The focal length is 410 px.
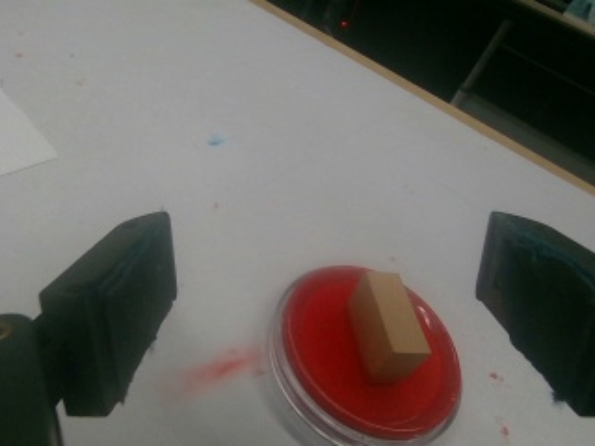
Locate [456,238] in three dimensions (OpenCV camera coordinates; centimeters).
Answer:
(10.3, 1.0, 26.2)

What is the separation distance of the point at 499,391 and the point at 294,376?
0.103 metres

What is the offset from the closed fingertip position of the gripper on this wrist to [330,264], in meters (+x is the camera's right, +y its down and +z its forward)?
(0.009, 0.015, 0.095)

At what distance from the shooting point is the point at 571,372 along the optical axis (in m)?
0.071

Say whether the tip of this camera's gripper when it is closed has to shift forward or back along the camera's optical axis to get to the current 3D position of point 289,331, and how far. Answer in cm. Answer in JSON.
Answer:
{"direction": "forward", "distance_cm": 4.0}

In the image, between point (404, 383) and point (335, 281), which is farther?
point (335, 281)

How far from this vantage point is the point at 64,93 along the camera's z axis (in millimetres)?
241

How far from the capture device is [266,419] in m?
0.142

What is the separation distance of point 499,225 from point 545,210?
28.9 cm

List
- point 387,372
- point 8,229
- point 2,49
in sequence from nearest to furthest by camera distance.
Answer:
point 387,372 → point 8,229 → point 2,49

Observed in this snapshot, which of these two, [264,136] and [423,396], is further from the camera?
[264,136]

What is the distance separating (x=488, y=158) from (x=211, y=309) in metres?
0.309

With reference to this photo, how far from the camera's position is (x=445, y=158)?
344mm

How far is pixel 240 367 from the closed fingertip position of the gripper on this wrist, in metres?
0.070

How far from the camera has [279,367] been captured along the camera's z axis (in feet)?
0.489

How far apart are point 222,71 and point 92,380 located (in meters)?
0.308

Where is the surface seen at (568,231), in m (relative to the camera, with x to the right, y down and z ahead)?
(0.214, 0.007, 0.319)

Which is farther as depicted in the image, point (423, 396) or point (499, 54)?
point (499, 54)

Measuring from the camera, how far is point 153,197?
0.202m

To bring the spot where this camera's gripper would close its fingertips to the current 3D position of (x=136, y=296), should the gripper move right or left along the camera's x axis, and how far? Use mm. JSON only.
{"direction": "left", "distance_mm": 39}

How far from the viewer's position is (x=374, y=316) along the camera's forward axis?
0.146 meters

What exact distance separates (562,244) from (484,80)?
160.4 centimetres

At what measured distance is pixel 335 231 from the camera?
22.8 centimetres

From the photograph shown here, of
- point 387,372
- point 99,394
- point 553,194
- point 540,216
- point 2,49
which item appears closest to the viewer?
point 99,394

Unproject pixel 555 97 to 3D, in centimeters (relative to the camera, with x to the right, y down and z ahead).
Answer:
(86.3, -42.1, 134.9)

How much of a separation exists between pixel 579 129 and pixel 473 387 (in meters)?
1.507

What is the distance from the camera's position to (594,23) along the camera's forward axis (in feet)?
3.324
